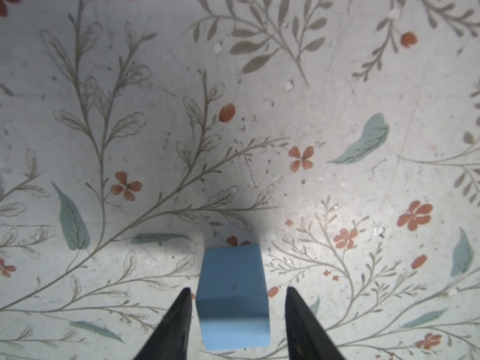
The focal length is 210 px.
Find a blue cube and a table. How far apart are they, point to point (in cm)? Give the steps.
Blue cube: pixel (233, 297), depth ≈ 8.5 cm
Table: pixel (359, 90), depth ≈ 8.7 cm
Gap in the image plane ≈ 9.5 cm
Depth gap = 8.7 - 8.5 = 0.2 cm
Total distance = √(gap in the image plane² + depth gap²) = √(9.5² + 0.2²) = 9.5 cm
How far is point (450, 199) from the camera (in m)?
0.105
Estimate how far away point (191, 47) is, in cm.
8.1
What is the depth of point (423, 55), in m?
0.083
